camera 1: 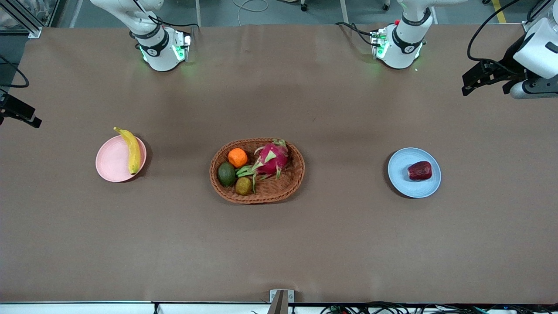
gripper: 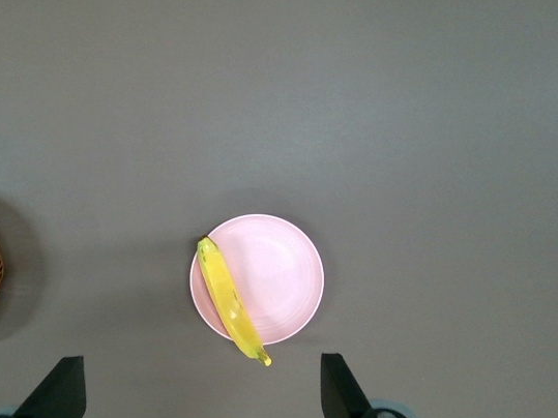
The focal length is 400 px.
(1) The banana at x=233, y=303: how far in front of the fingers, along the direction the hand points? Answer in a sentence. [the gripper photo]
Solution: It's 398 millimeters.
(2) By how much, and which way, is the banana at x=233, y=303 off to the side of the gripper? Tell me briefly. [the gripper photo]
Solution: About 21 millimeters to the right.
